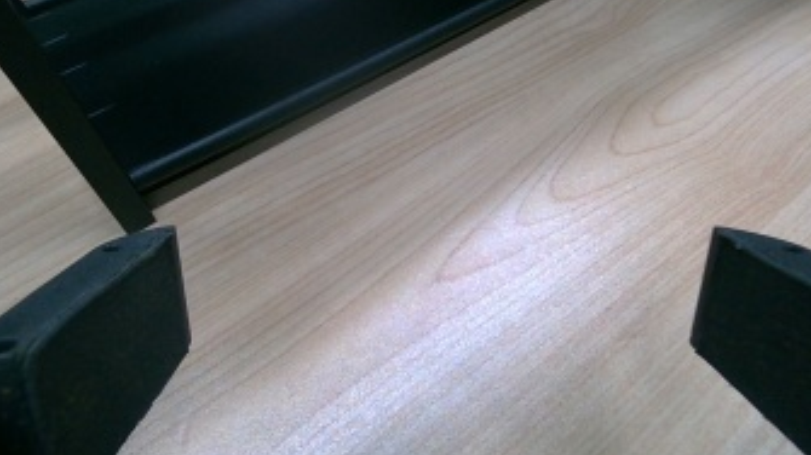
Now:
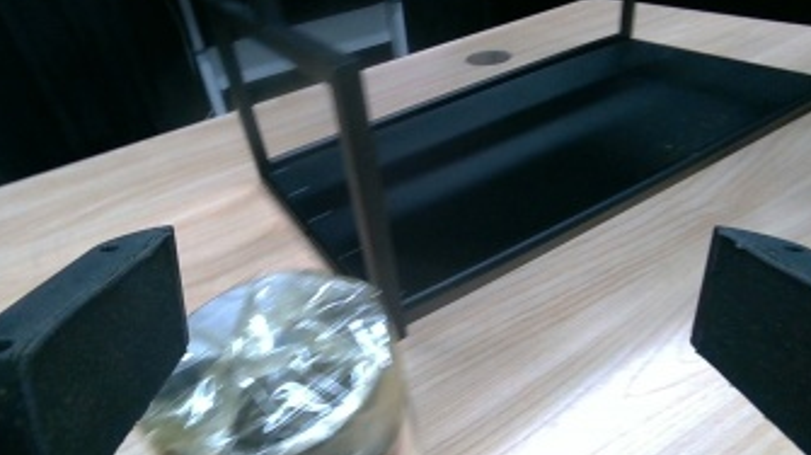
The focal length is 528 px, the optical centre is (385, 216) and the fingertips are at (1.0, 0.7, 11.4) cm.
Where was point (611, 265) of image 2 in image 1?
[452, 103]
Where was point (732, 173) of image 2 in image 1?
out of view
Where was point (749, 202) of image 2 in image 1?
[638, 14]
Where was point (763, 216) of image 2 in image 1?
[654, 30]
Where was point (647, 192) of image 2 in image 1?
[515, 11]
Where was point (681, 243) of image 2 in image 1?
[547, 69]
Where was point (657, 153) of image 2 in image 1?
out of view
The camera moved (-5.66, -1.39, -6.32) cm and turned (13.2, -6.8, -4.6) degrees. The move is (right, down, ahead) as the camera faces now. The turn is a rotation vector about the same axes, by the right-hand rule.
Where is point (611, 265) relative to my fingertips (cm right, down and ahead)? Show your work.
Same point in image 1: (452, 103)
Lens distortion: small
With the camera's turn undone = (452, 103) rotated by (-13.2, 6.8, 4.6) degrees = (519, 233)
Disparity in x = 519 − 611 = -92 px
Pixels from centre = 519 − 385 = 134 px
Depth = (focal length × move right − pixels from centre × move ahead) ÷ disparity = (528 × (-5.66) − 134 × (-6.32)) ÷ (-92) = (-2988.48 − (-846.88)) ÷ (-92) = -2141.6 ÷ (-92) = 23.3 cm
Right of the camera = (x − centre x) × depth ÷ focal length = (611 − 385) × 23.3 ÷ 528 = 10.0 cm
Down from the camera = (y − centre y) × depth ÷ focal length = (265 − 216) × 23.3 ÷ 528 = 2.2 cm
From the fingertips = (right, down, depth) − fingertips = (10.0, 2.2, 23.3) − (1.0, 0.7, 11.4) = (9.0, 1.5, 11.9) cm
Would the fingertips close on that exact spot? no
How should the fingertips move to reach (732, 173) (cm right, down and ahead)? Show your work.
Same point in image 1: out of view, so can't triangulate
Estimated depth ≈ 27.3 cm
Right of the camera ≈ 18.2 cm
Down from the camera ≈ -2.3 cm
From the fingertips = (right, down, depth) − fingertips = (18.2, -2.3, 27.3) − (1.0, 0.7, 11.4) = (17.2, -3.0, 15.9) cm
Would the fingertips close on that exact spot? no
